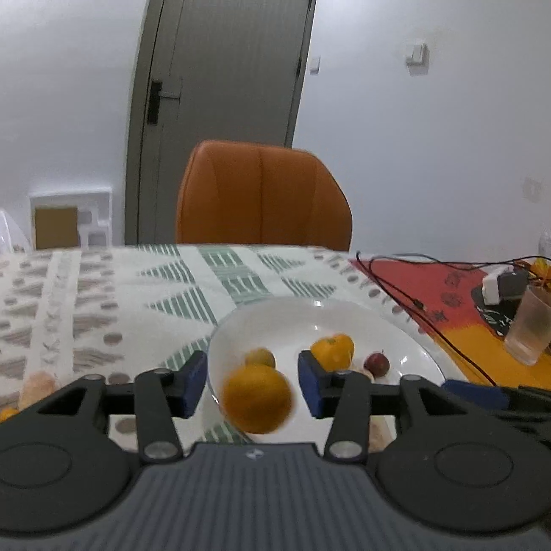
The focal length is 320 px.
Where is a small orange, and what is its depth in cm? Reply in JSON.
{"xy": [256, 399], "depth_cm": 13.1}
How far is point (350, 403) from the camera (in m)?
0.081
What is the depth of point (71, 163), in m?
1.296
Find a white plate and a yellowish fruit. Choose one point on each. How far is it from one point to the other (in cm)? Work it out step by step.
White plate: at (284, 326), depth ~ 29.6 cm
Yellowish fruit: at (260, 356), depth ~ 24.8 cm
Gap in the image plane ~ 2.9 cm
Depth gap = 29.6 - 24.8 = 4.8 cm
Straight-line distance = sqrt(gap in the image plane**2 + depth gap**2) = sqrt(2.9**2 + 4.8**2) = 5.6 cm
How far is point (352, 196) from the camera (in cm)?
122.4
